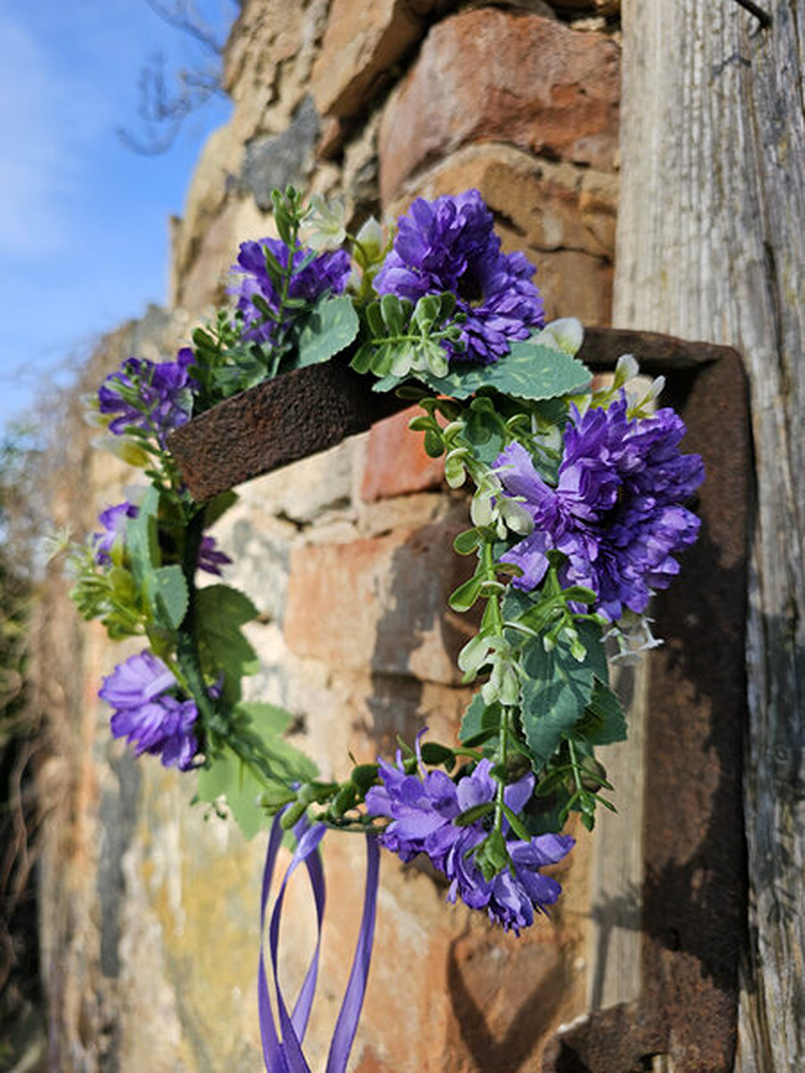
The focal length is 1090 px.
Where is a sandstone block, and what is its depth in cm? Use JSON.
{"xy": [503, 93], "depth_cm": 43.5}
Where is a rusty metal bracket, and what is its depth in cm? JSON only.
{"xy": [675, 687], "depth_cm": 38.9}
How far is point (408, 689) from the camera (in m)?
0.44
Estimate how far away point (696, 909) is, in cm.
37.7
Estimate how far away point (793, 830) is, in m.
0.36
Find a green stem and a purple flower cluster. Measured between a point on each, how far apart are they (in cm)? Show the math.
Green stem: at (503, 709), depth ~ 30.6 cm
Purple flower cluster: at (609, 506), depth ~ 29.1 cm
Offset in the image plane ~ 6.3 cm
Depth offset = 30.6 - 29.1 = 1.5 cm
Total distance = sqrt(offset in the image plane**2 + depth offset**2) = sqrt(6.3**2 + 1.5**2) = 6.5 cm
